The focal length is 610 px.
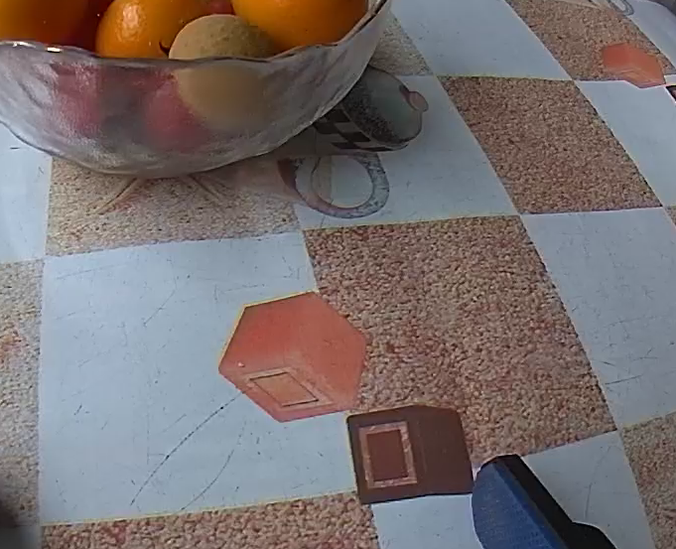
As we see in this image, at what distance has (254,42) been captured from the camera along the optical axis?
5.12 inches

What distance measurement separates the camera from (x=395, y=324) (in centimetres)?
13.9

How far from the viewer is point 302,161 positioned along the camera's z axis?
0.167m

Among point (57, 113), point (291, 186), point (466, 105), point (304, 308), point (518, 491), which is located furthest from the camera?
point (466, 105)

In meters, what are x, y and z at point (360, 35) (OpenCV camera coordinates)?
(0.007, -0.055, 0.134)

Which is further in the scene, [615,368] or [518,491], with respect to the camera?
[615,368]

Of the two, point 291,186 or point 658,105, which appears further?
point 658,105

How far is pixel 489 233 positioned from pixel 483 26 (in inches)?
4.56

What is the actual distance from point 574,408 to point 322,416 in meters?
0.060

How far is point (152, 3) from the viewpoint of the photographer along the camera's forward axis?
14.0 cm

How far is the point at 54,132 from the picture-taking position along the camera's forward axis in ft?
0.406

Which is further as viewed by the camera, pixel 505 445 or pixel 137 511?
pixel 505 445

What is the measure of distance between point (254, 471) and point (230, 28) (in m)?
0.094

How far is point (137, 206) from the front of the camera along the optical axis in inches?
5.82

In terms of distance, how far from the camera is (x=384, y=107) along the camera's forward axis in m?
0.188

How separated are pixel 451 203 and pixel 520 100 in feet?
0.212

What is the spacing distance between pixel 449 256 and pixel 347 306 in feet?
0.104

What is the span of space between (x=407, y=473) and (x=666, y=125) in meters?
0.173

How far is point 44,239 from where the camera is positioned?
13.7cm

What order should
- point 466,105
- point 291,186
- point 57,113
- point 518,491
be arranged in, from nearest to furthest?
point 518,491, point 57,113, point 291,186, point 466,105

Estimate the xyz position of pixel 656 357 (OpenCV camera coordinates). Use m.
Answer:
(0.085, 0.021, 0.145)

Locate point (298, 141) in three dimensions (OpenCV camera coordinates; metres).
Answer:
(-0.011, -0.038, 0.171)

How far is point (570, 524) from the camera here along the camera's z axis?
87 millimetres
